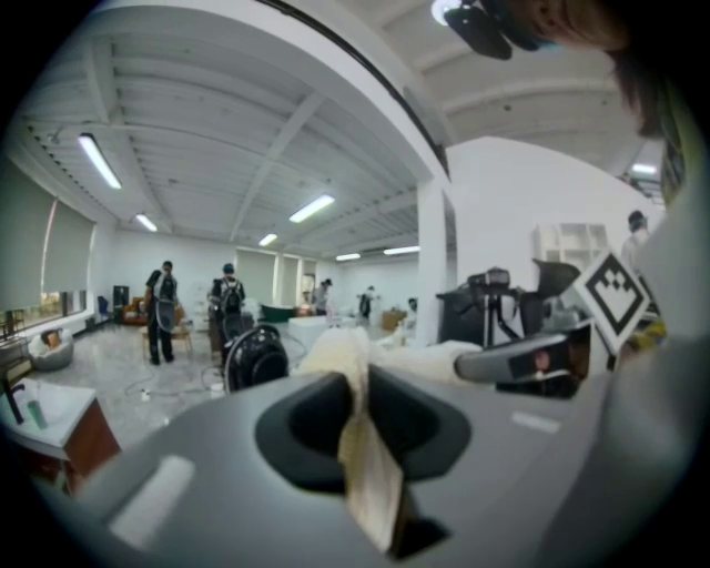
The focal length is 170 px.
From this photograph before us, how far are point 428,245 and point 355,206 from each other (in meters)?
1.91

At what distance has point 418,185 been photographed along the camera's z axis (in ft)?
5.92

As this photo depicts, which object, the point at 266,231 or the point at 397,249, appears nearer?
the point at 266,231

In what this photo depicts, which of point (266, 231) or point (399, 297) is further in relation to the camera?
point (399, 297)

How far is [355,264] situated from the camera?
667.7 centimetres

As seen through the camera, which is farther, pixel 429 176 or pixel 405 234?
pixel 405 234

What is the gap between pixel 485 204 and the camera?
2.01m

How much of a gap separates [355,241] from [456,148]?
371.0cm

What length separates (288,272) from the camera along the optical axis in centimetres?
526.7

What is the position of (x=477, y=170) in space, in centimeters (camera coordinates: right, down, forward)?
(197.0, -186.9, 203.9)

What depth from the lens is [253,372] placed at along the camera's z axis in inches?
21.14

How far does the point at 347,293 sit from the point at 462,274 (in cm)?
498.7

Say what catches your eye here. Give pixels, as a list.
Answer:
- garment (366,467)

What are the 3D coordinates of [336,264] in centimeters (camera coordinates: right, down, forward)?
(-76.7, -81.6, 654.0)

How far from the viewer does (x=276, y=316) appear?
5.16 meters

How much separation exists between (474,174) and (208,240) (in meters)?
6.25

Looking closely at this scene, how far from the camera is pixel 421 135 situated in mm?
1467

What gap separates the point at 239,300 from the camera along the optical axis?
228.2 cm
